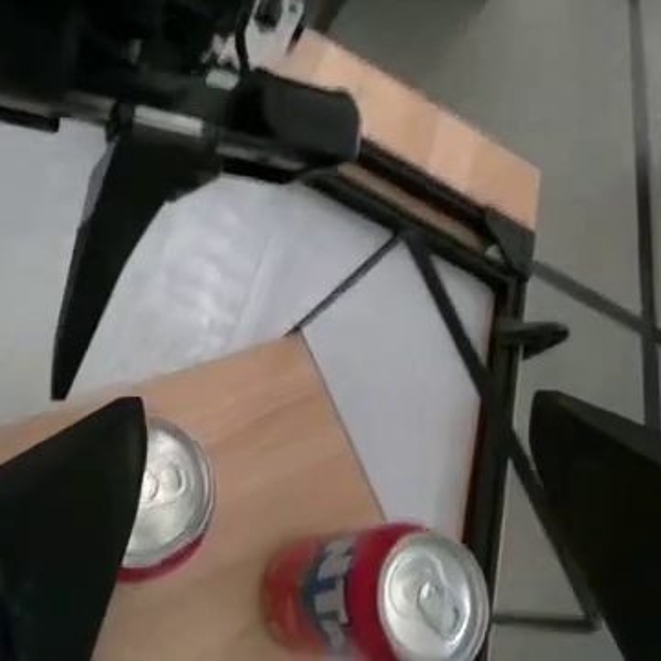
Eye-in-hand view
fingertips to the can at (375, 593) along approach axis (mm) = 98
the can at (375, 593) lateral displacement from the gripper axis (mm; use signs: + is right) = +30
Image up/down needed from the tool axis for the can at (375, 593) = down
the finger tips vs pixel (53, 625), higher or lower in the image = higher
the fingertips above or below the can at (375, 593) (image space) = above
